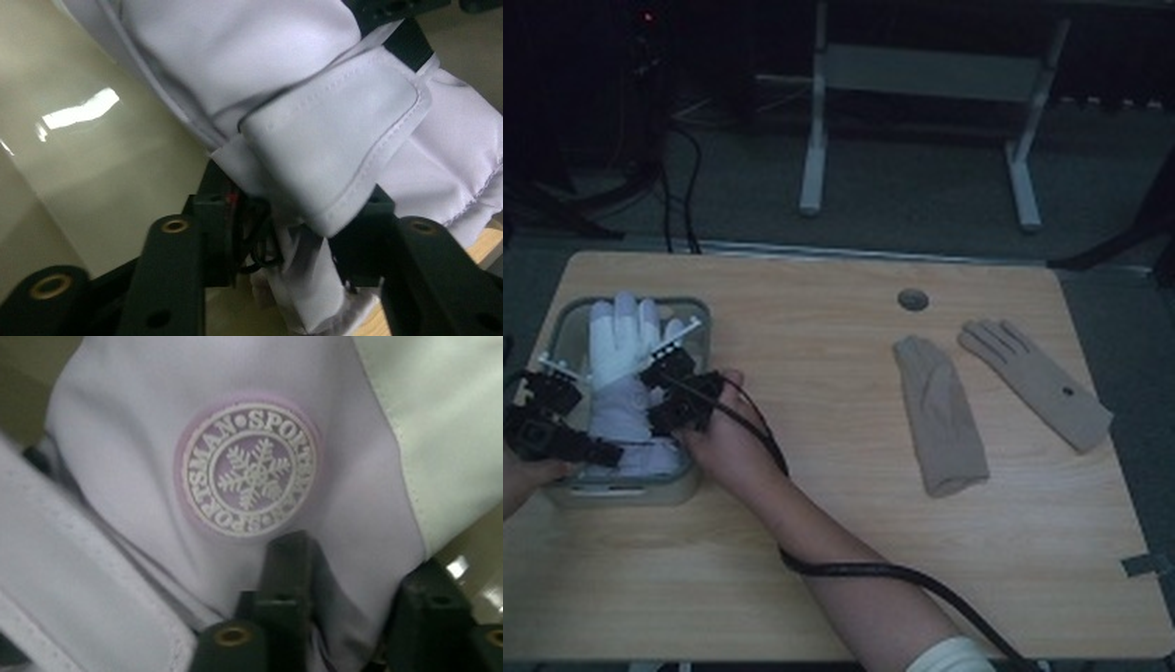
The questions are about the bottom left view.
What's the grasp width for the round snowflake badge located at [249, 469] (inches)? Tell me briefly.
Edge to edge, the round snowflake badge located at [249, 469] spans 1.0 inches.

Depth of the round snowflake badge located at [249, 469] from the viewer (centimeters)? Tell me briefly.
The distance from the camera to the round snowflake badge located at [249, 469] is 8.3 centimeters.

